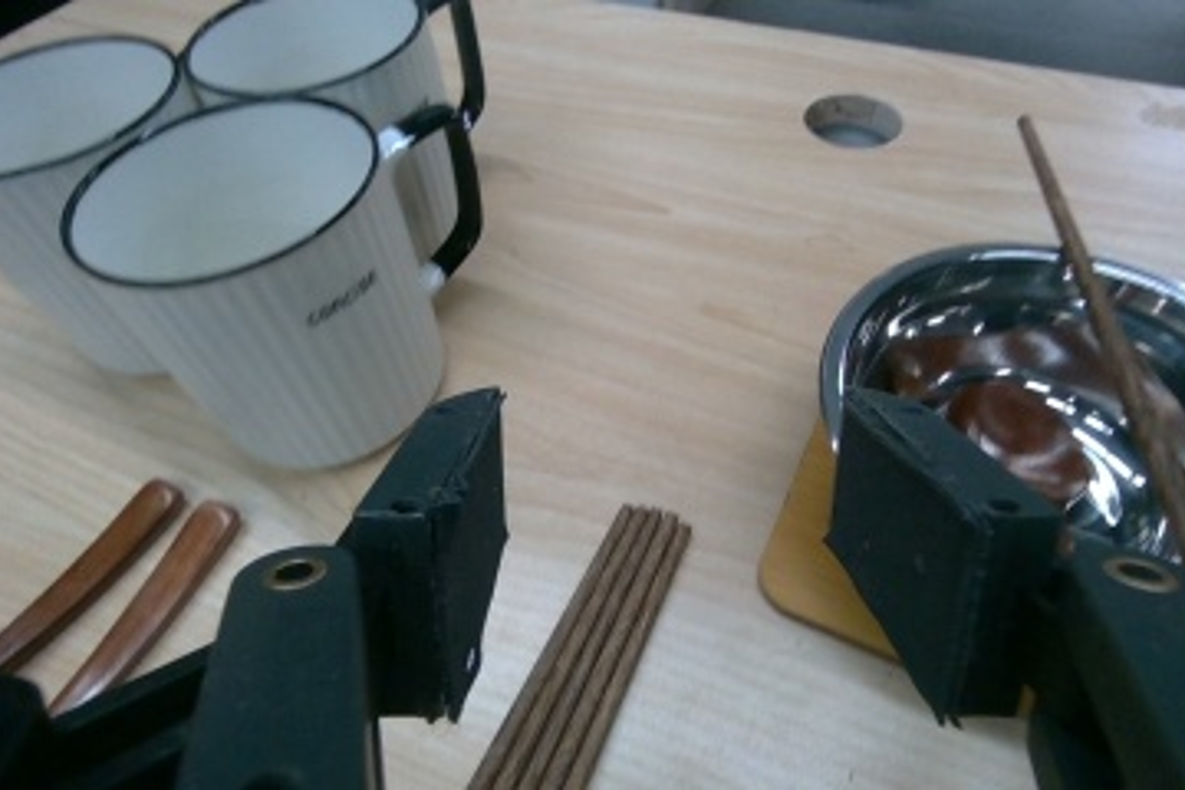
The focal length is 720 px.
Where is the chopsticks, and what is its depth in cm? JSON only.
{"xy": [590, 650], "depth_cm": 20.7}
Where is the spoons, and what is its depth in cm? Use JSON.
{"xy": [90, 571], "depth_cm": 22.9}
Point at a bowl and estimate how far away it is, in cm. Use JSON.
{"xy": [1068, 409], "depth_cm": 23.2}
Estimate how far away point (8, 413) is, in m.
0.280
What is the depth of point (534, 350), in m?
0.285
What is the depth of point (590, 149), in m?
0.366
